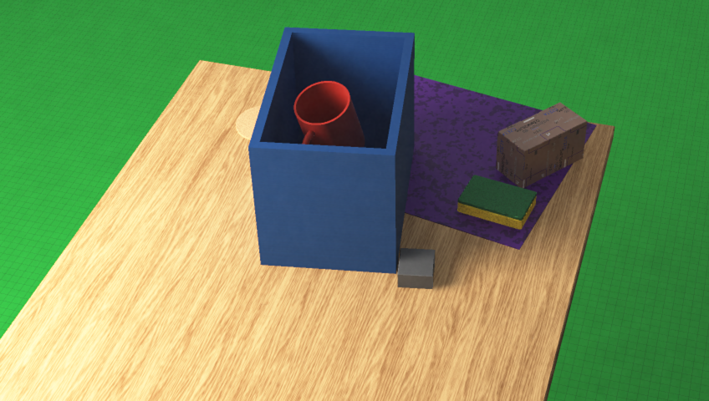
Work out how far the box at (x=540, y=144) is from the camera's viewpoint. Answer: 190 centimetres
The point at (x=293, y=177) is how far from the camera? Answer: 170 centimetres
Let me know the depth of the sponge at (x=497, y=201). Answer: 187 centimetres
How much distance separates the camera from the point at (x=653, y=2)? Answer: 396 centimetres
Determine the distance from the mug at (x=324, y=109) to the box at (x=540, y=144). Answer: 34 centimetres
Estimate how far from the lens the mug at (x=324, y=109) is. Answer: 184 centimetres
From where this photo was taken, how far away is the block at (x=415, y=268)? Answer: 177 centimetres
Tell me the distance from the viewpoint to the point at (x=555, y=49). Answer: 377 centimetres
